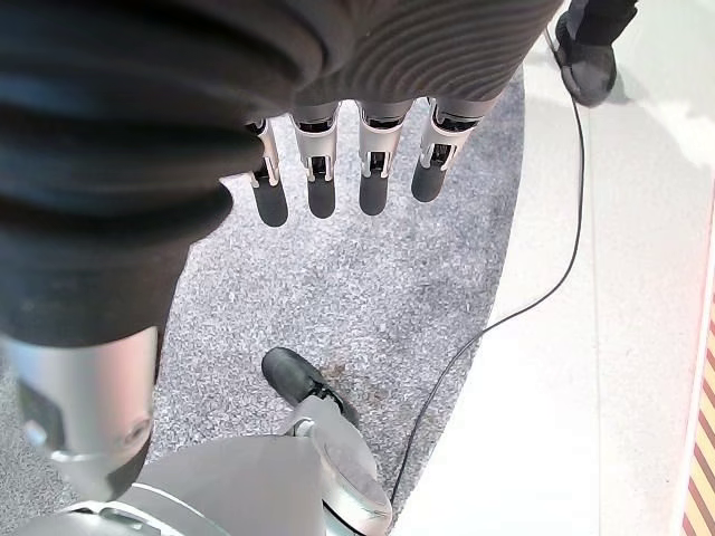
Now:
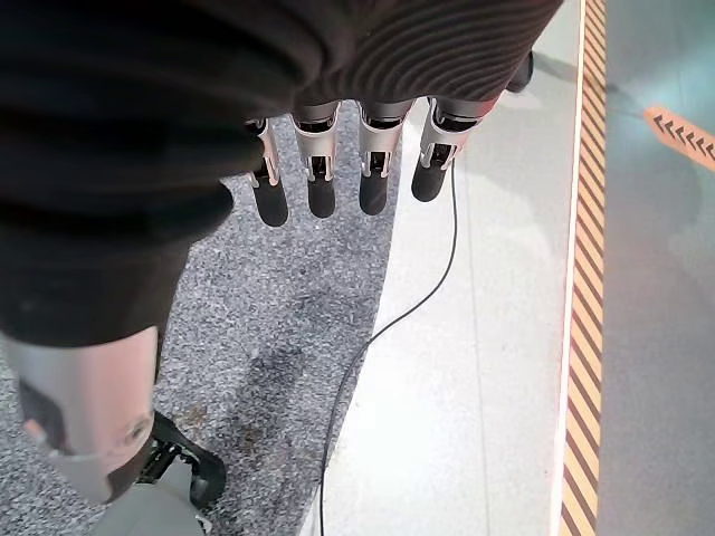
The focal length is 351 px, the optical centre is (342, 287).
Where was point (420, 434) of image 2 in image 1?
[532, 422]
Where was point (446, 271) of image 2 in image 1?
[566, 272]
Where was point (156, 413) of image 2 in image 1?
[307, 364]
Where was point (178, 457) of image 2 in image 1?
[328, 396]
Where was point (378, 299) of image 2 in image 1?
[494, 292]
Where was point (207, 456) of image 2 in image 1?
[346, 402]
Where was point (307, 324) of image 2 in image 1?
[427, 308]
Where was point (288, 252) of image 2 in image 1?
[412, 245]
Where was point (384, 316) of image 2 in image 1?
[501, 309]
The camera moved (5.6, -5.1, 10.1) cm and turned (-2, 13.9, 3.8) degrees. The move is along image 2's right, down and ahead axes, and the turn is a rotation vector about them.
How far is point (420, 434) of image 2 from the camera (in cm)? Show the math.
Same point in image 1: (532, 422)
Lens distortion: small
Corrected for the turn = (532, 422) rotated by (2, -13.9, -3.8) degrees = (438, 387)
Disparity in y = 387 - 434 = -47 px
Pixels from centre = 387 - 287 = 100 px
Depth = (focal length · move down - pixels from centre · move ahead) / disparity = (351 · (-5.1) - 100 · 10.1) / (-47) = (-1790.1 - 1010) / (-47) = -2800.1 / (-47) = 59.6 cm
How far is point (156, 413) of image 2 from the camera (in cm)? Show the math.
Same point in image 1: (307, 364)
Lens distortion: small
Corrected for the turn = (307, 364) rotated by (2, -13.9, -3.8) degrees = (223, 360)
Disparity in x = 223 - 156 = 67 px
Pixels from centre = 223 - 342 = -119 px
Depth = (focal length · move right - pixels from centre · move ahead) / disparity = (351 · 5.6 - (-119) · 10.1) / 67 = (1965.6 - (-1201.9)) / 67 = 3167.5 / 67 = 47.3 cm
